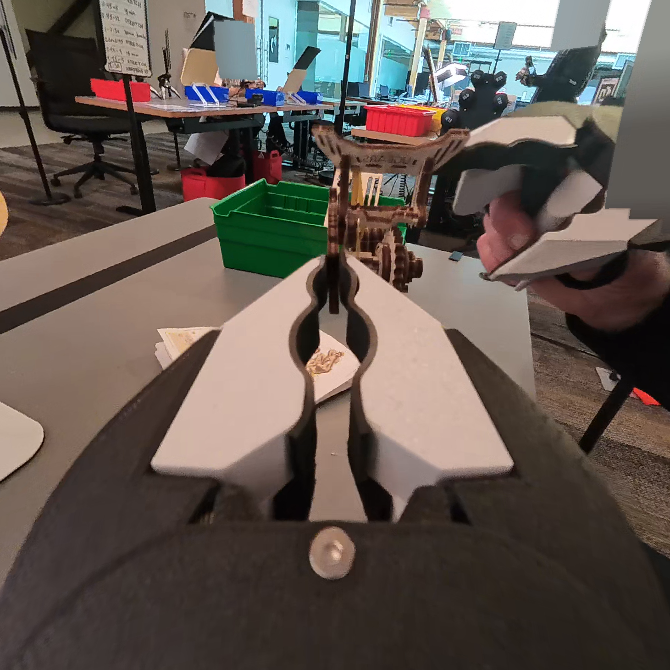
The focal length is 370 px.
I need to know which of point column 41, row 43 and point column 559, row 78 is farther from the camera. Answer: point column 41, row 43
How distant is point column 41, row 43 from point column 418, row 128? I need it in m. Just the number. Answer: 2.84
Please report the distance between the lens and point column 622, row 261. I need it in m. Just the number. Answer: 0.18
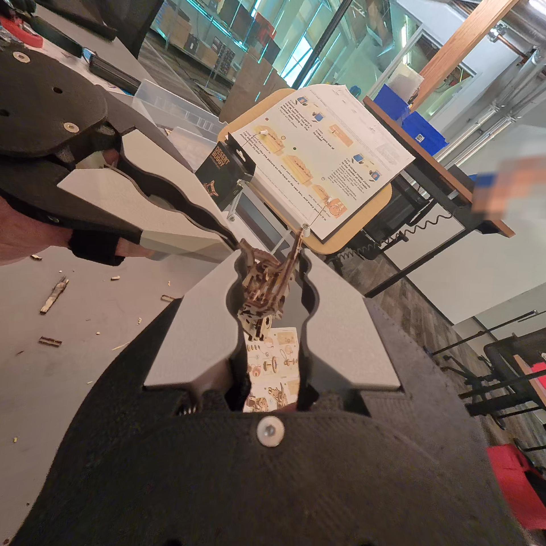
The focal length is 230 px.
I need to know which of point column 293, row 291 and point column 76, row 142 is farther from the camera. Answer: point column 293, row 291
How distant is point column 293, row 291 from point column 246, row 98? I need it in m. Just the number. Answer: 3.56
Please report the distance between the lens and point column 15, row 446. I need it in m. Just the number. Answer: 0.19
